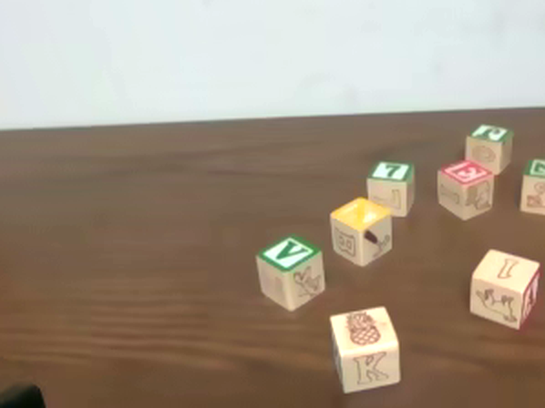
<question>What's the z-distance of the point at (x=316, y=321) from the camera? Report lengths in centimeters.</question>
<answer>about 35.5 cm</answer>
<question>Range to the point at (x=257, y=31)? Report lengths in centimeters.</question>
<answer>about 59.4 cm</answer>
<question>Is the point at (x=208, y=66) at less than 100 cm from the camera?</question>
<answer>yes</answer>
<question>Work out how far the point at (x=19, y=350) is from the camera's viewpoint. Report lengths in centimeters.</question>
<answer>about 37.1 cm</answer>
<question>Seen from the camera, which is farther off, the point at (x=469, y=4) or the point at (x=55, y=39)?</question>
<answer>the point at (x=55, y=39)</answer>
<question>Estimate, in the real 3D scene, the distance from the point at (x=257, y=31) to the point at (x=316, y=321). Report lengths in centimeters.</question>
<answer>about 34.2 cm</answer>
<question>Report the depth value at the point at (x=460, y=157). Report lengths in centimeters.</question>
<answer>about 50.5 cm</answer>
